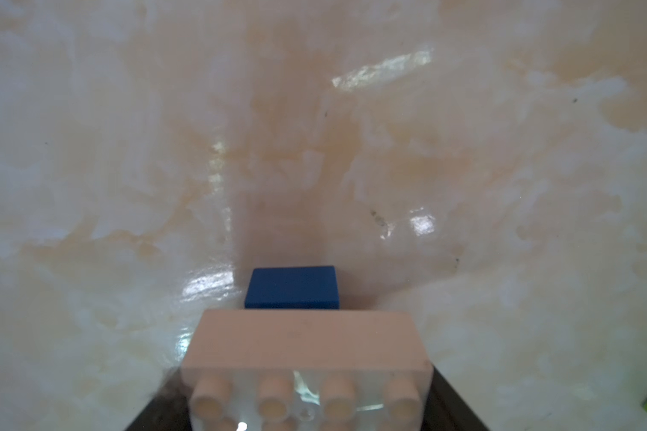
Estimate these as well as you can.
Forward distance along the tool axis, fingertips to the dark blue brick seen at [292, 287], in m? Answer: 0.016 meters
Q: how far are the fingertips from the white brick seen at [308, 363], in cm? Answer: 3.0 centimeters
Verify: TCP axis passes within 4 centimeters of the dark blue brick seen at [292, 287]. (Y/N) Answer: Y
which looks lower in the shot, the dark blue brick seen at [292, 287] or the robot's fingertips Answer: the robot's fingertips
